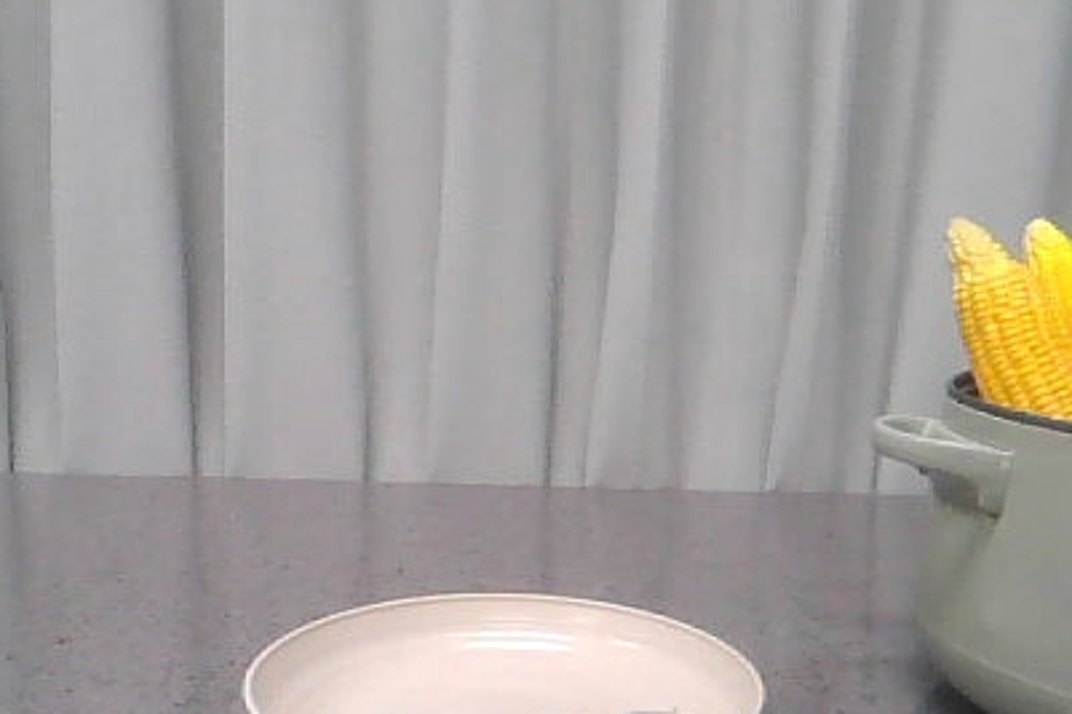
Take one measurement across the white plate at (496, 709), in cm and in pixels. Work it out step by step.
Actual size: about 18.9 cm
Opposite edges: (249, 709), (760, 709)
Size in pixels = 760 - 249 = 511 px
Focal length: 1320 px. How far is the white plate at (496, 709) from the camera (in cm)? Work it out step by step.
Depth = focal length * actual size / size in pixels = 1320 * 18.9 / 511 = 48.8 cm
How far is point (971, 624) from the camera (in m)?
0.523
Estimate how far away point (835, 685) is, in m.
0.588
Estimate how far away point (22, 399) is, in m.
0.932
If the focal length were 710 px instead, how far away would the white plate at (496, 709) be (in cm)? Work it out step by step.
Depth = focal length * actual size / size in pixels = 710 * 18.9 / 511 = 26.3 cm
